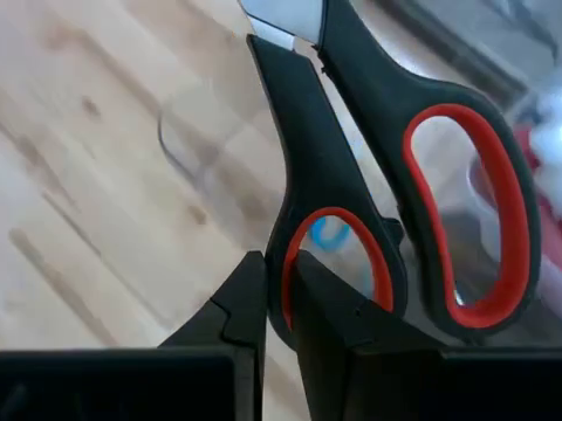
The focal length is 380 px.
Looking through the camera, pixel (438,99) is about 9.8 centimetres away.
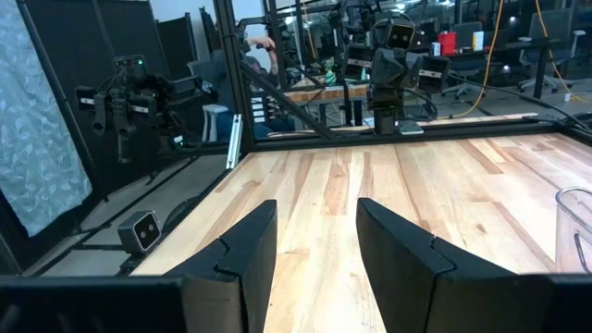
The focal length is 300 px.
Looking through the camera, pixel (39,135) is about 217.1 centimetres away.
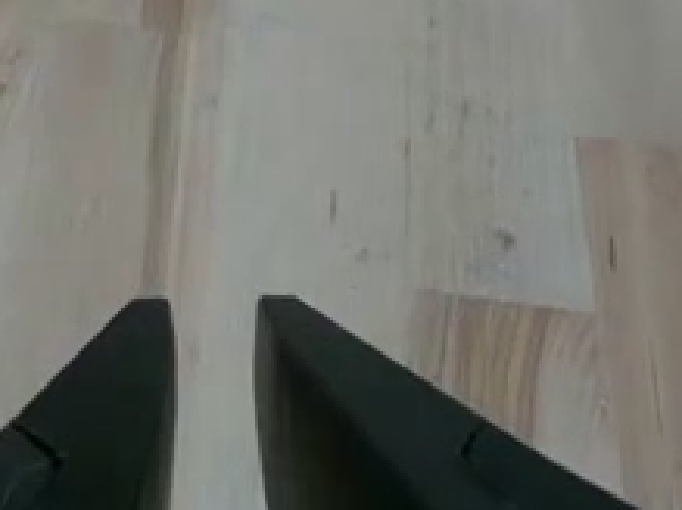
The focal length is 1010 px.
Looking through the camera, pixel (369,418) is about 7.9 centimetres away.
